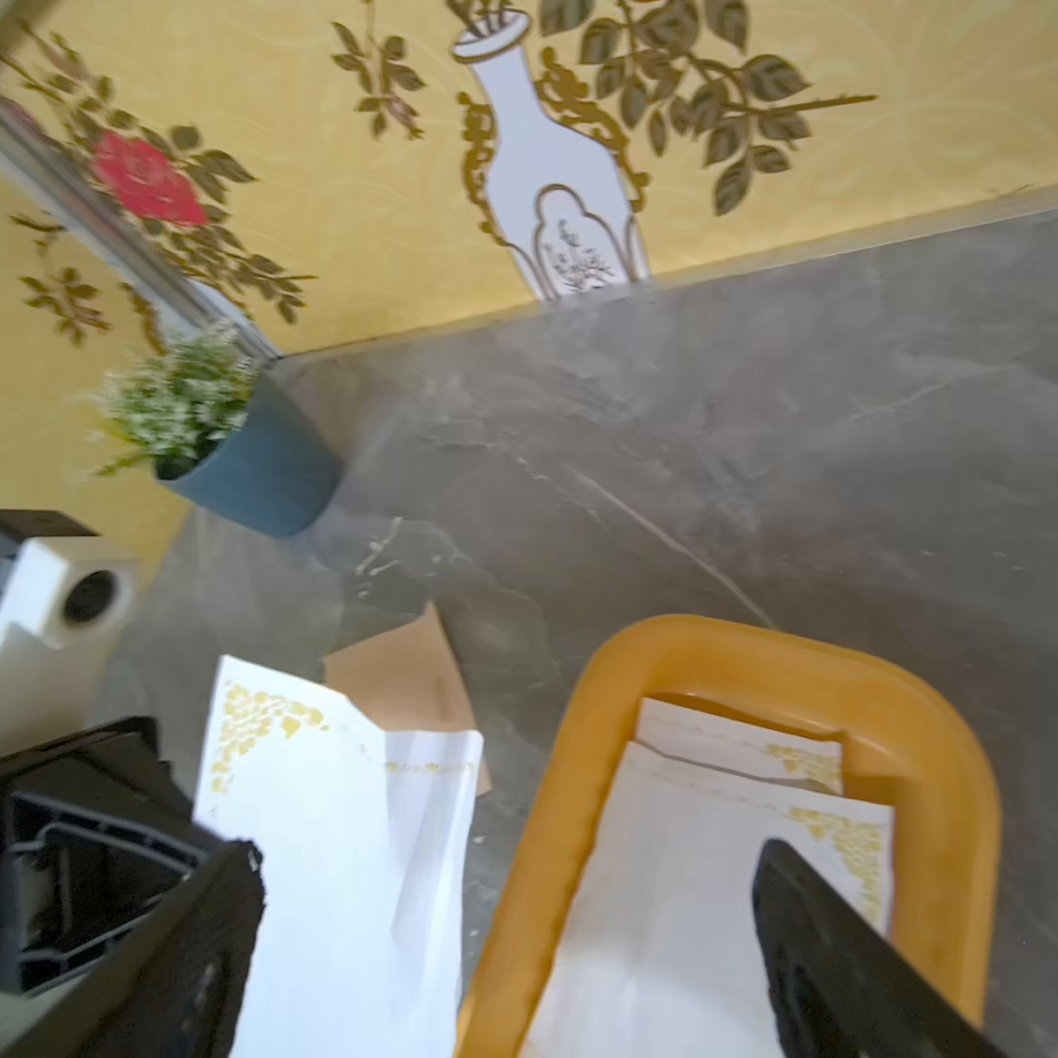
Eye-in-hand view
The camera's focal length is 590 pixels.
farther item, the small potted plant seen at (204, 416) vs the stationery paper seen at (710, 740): the small potted plant
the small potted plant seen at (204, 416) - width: 127 mm
